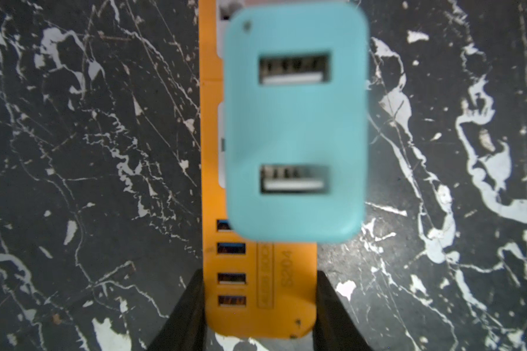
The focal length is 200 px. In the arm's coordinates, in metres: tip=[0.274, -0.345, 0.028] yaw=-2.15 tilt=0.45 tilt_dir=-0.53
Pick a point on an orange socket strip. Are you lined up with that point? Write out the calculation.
Orange socket strip: pixel (259, 277)
Where the gripper would land: (262, 283)
Offset right in the picture ≈ -0.002 m
Offset up in the picture ≈ 0.012 m
Picture right, in the arm's axes = (cos(yaw), sin(yaw)) = (cos(-2.15), sin(-2.15)) = (-0.547, -0.837)
Picture up, in the arm's axes = (-sin(yaw), cos(yaw)) = (0.837, -0.547)
Move = offset right × picture right + offset up × picture up = -0.002 × (-0.547, -0.837) + 0.012 × (0.837, -0.547) = (0.011, -0.005) m
Target = tip + move = (0.274, -0.345) + (0.011, -0.005) = (0.285, -0.350) m
Distance to move = √(0.011² + (-0.005)²) = 0.012 m
Lined up (within 0.02 m)? 0.012 < 0.02, so yes
